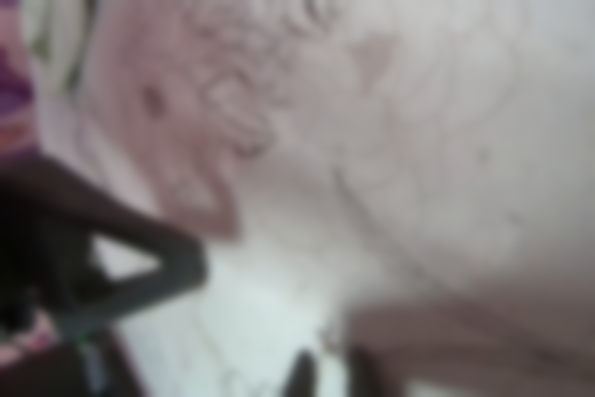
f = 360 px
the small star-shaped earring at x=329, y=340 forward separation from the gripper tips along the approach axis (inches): 0.4
